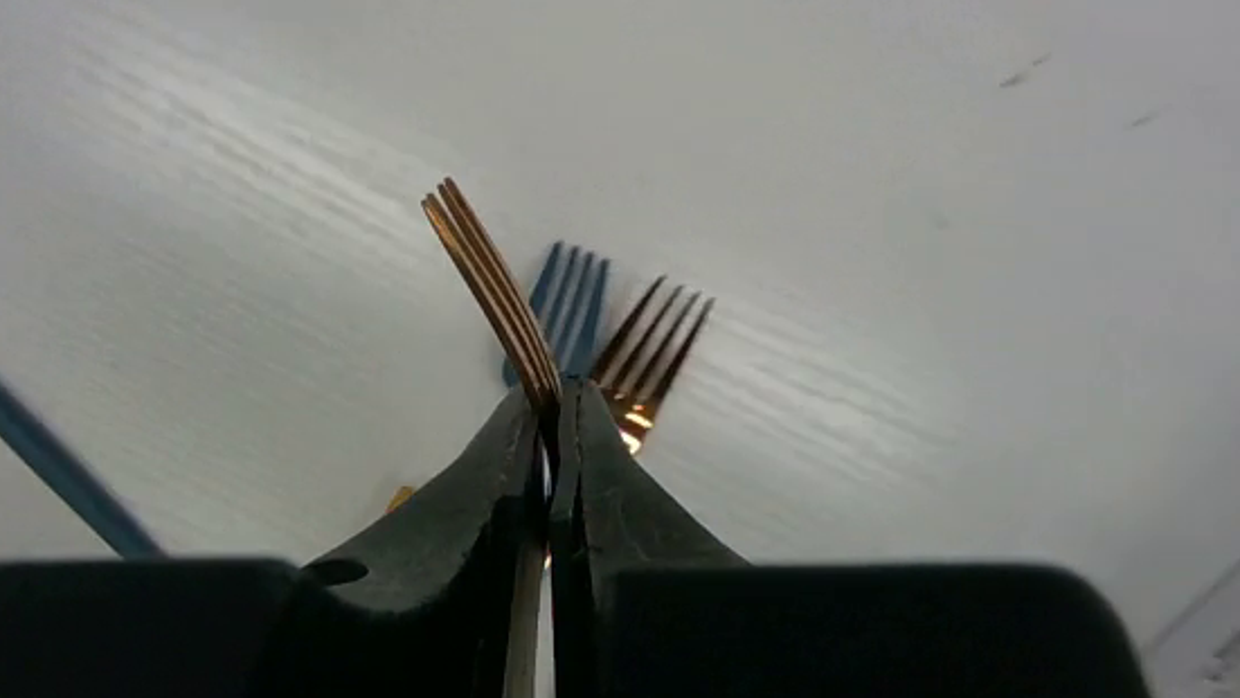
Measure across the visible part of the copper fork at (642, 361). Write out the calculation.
Real size ≈ 2.2 cm
Edges: (607, 343), (673, 377)
Size in the image = √((673 - 607)² + (377 - 343)²) = 74 px
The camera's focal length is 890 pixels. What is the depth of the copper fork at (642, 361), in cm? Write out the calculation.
Distance = focal length · real size / size in the image = 890 · 2.2 / 74 = 26.5 cm
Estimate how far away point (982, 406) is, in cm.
27.4
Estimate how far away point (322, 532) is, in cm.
25.1
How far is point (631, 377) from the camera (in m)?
0.259
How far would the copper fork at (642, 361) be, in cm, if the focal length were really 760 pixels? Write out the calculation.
Distance = focal length · real size / size in the image = 760 · 2.2 / 74 = 22.6 cm
